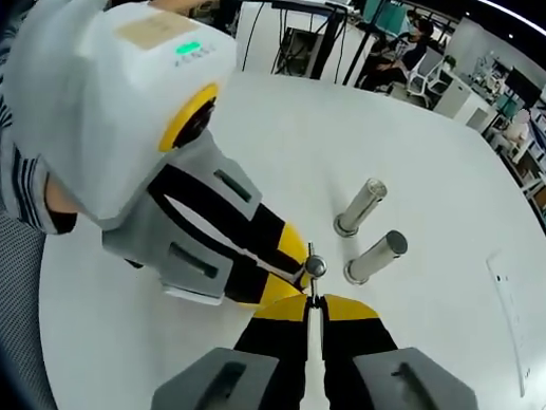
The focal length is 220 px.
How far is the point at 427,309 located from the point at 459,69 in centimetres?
585.4

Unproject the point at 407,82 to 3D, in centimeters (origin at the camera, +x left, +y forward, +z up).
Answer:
(-132.8, 171.8, 125.2)

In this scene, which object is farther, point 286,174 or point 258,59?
point 258,59

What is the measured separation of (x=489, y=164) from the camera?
1.433ft

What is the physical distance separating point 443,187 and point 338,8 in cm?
40.0

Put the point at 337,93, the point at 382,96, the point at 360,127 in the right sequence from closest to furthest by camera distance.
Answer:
1. the point at 360,127
2. the point at 337,93
3. the point at 382,96

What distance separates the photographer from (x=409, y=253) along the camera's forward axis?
208mm

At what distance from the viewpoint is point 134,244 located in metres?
0.081

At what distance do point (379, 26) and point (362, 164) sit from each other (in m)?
1.533

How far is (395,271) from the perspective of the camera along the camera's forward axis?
0.193 meters

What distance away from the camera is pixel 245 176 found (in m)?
0.135

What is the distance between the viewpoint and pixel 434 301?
0.176m

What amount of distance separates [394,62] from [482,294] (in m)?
2.295

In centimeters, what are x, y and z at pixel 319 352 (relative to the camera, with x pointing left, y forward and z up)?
(-3.2, 14.3, -11.5)

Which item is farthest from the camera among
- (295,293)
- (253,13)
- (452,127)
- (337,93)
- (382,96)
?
(253,13)

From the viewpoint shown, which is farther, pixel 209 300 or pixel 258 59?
pixel 258 59

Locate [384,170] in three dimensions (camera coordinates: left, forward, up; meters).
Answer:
(-0.156, 0.281, 0.048)

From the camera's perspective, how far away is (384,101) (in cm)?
43.5

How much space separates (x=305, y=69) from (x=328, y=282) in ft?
8.097

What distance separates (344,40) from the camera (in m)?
1.439

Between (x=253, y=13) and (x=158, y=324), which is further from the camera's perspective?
(x=253, y=13)

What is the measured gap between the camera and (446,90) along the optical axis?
217.5 centimetres

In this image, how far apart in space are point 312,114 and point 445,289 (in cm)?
30.9
